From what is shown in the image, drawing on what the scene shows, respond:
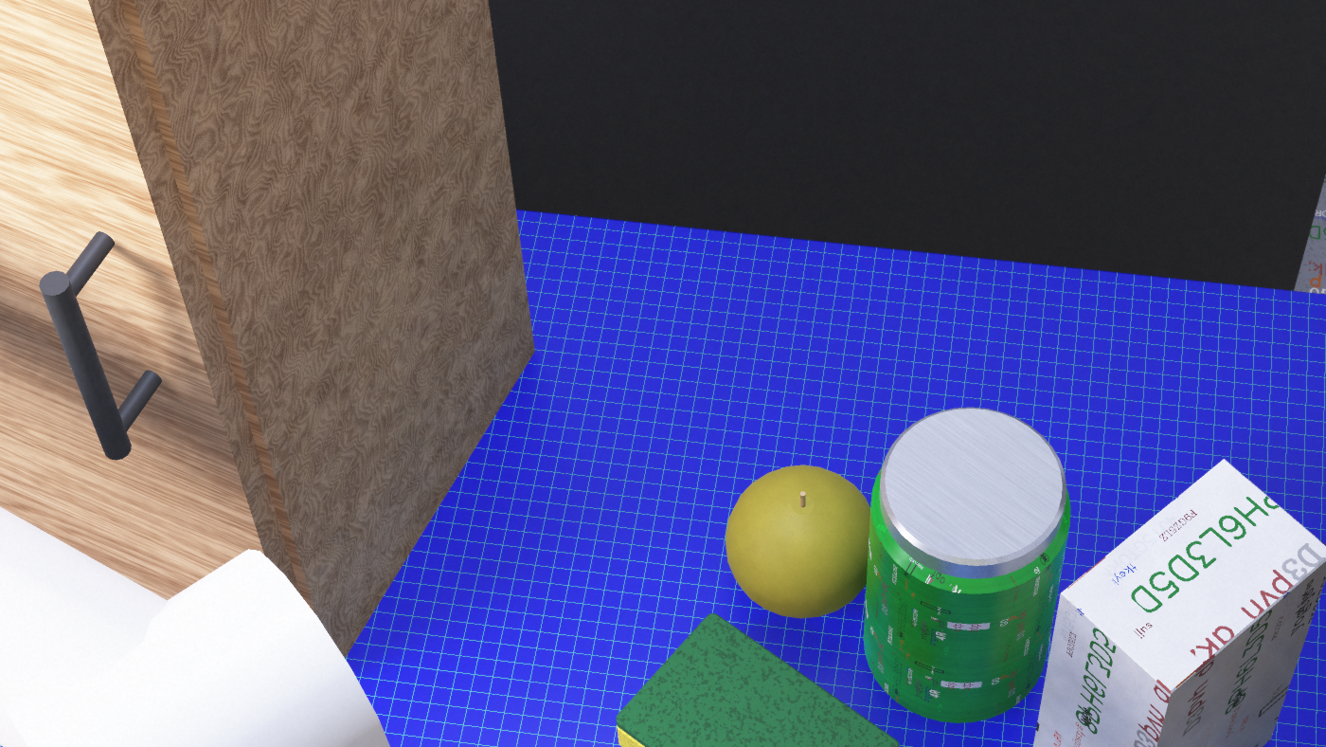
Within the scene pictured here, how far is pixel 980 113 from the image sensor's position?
1809 millimetres

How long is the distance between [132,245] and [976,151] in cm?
96.4

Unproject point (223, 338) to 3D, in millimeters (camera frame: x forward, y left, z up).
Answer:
(1037, 170, 13)

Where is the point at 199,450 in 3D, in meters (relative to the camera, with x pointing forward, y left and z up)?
(1.094, 0.189, -0.032)

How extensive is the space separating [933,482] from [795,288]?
0.857 feet

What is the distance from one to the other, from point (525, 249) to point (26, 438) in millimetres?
324

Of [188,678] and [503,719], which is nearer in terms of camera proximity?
[188,678]

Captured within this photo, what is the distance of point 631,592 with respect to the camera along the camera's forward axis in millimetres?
1285

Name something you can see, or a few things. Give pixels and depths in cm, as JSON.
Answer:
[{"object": "jar", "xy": [964, 564], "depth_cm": 112.0}]

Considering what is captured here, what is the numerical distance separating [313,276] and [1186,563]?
37.2cm

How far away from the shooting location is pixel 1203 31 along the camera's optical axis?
170.9cm

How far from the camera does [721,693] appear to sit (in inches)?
48.21

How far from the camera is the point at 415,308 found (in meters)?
1.194

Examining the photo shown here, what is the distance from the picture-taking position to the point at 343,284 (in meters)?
1.111

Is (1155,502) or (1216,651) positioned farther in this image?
(1155,502)

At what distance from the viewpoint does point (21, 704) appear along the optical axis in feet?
2.997

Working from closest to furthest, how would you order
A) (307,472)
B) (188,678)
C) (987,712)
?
(188,678) < (307,472) < (987,712)

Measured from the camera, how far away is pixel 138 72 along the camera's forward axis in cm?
90.2
